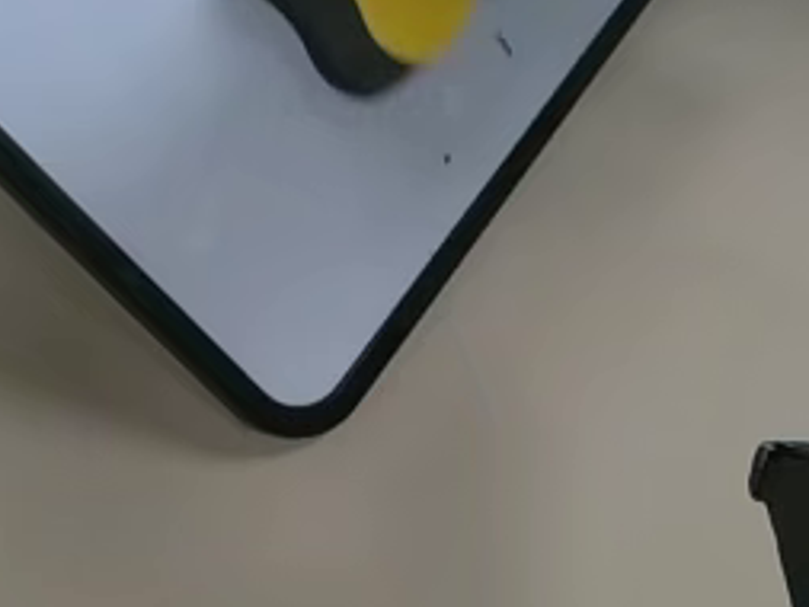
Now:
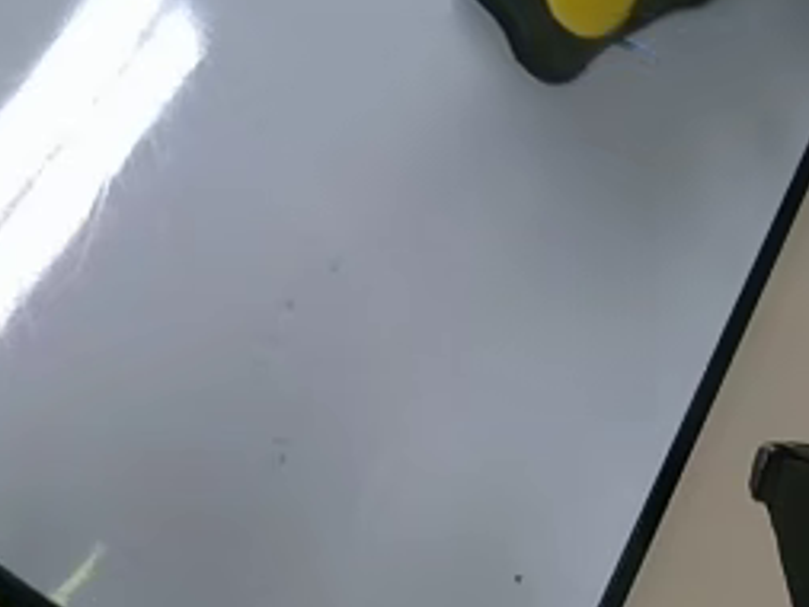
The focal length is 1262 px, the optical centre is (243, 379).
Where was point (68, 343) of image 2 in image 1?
out of view
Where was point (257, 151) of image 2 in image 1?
out of view
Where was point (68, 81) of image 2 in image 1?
out of view
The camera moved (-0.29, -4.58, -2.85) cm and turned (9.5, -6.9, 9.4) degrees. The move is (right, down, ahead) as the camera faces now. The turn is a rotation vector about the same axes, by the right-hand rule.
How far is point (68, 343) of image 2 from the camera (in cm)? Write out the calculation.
Same point in image 1: out of view, so can't triangulate
Depth ≈ 19.2 cm
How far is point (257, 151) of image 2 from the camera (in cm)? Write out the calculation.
Same point in image 1: out of view, so can't triangulate
Depth ≈ 20.9 cm
